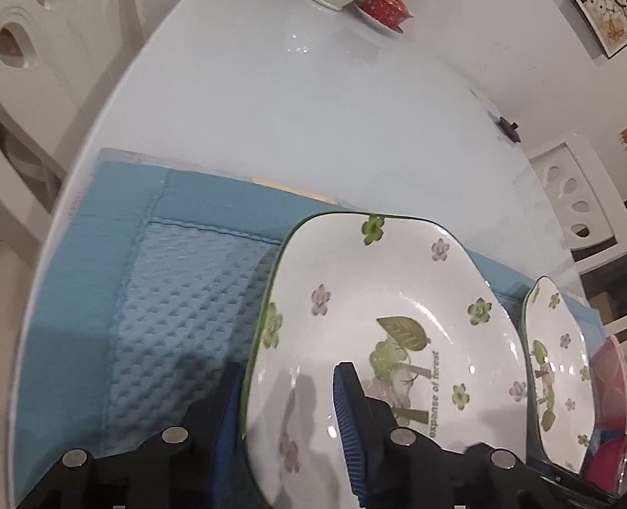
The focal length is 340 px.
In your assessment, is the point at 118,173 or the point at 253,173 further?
the point at 253,173

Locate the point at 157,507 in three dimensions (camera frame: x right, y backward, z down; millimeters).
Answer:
(-30, -47, 50)

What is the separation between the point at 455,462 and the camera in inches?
2.72

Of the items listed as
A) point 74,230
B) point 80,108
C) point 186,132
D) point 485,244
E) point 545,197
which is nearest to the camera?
point 74,230

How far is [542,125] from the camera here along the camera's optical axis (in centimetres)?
75.1

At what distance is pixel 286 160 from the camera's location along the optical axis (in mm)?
237

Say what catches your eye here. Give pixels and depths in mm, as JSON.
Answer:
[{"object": "red lidded bowl", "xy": [384, 6], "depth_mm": 504}, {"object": "white round table", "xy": [291, 100], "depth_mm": 283}]

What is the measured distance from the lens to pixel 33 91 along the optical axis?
0.518 feet

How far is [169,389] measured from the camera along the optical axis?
11.4 cm

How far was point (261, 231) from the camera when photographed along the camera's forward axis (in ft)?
0.55

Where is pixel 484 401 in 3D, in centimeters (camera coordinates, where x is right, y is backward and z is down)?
(11.1, -18.0, 9.0)

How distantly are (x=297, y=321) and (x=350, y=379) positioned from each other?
0.155ft

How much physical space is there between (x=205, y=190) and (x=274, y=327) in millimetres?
79

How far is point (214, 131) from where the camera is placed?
22.1 cm

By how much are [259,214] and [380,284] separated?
0.08 meters

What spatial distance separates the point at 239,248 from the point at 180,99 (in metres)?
0.15

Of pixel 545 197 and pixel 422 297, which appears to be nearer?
pixel 422 297

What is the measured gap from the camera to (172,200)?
0.15 m
